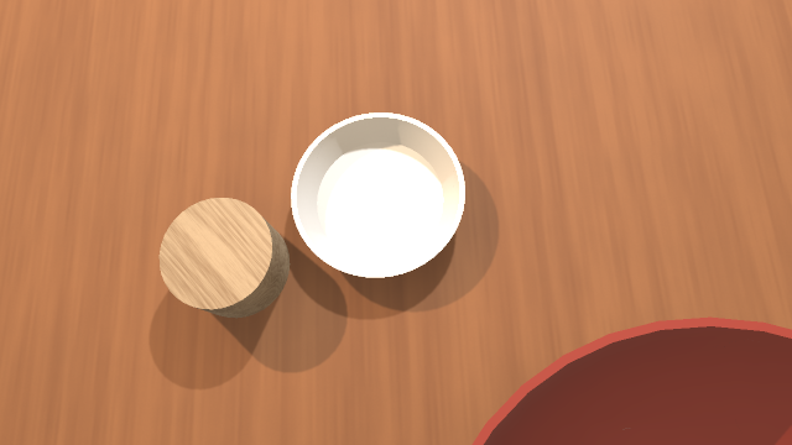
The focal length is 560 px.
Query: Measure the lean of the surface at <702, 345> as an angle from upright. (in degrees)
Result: roughly 23°
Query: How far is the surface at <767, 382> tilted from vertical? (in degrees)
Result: roughly 33°
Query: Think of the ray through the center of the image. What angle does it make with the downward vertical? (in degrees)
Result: roughly 17°
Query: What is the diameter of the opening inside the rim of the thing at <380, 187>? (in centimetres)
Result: roughly 7.6 cm
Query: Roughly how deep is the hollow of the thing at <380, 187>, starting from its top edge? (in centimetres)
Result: roughly 1.3 cm
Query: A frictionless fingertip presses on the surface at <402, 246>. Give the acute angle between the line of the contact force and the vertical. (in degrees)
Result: roughly 0°
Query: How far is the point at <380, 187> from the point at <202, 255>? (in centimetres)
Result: roughly 8.8 cm
